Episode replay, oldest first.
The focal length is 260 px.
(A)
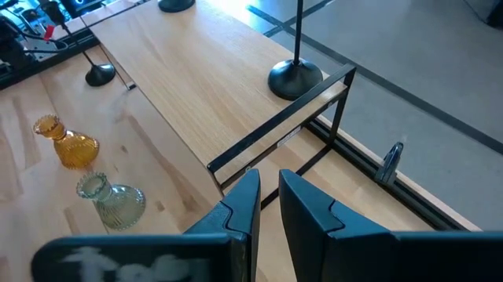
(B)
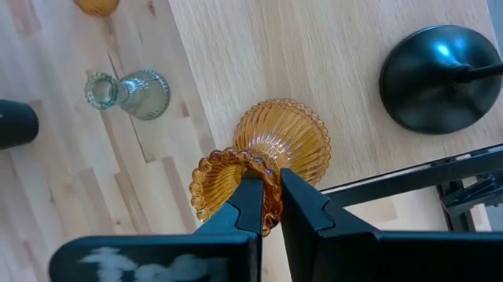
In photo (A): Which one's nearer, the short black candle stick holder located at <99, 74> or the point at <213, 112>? the point at <213, 112>
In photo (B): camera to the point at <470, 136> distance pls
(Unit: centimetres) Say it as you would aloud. seventeen centimetres
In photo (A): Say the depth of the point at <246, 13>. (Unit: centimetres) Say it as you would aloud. two hundred twenty-one centimetres
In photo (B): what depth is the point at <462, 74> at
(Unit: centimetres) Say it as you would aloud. fourteen centimetres
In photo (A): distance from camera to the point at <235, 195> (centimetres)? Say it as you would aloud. eight centimetres
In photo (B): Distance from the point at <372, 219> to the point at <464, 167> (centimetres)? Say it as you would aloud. twenty-one centimetres
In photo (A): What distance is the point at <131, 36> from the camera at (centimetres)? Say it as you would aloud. forty-two centimetres
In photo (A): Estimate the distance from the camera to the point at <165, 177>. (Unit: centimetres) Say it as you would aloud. forty-three centimetres
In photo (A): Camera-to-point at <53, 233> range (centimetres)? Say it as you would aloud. thirty-nine centimetres
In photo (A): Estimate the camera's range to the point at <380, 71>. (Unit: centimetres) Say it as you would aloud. one hundred sixty-six centimetres
